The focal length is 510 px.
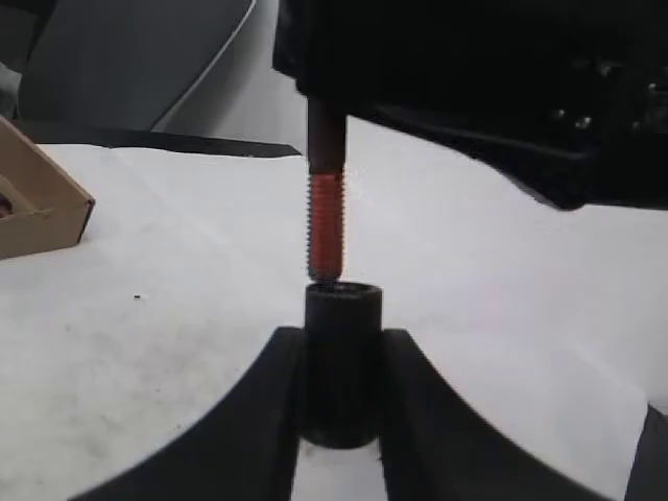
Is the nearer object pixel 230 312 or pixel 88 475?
pixel 88 475

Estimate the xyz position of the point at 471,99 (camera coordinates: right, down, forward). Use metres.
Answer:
(0.027, -0.026, 0.104)

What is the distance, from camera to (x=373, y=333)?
113mm

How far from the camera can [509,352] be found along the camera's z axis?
0.561 meters

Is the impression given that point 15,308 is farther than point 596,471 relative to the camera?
No

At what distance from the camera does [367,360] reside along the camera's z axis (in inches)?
4.39

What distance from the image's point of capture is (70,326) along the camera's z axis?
325 mm

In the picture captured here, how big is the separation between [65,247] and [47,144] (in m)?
0.188

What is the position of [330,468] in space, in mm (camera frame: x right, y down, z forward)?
(-3, 147, 317)

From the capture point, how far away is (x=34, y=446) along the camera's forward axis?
9.83 inches

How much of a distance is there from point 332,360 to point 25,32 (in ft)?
4.652

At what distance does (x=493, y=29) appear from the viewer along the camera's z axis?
0.326ft

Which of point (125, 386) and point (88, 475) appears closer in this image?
point (88, 475)

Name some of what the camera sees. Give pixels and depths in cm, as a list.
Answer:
- short black cylindrical sleeve (342, 312): 11.0 cm
- reddish threaded metal bolt (325, 224): 11.8 cm

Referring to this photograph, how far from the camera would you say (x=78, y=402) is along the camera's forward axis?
0.921ft

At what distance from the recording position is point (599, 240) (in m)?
0.641

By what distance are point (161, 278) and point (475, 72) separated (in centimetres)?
35.4

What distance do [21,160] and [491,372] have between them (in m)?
0.458
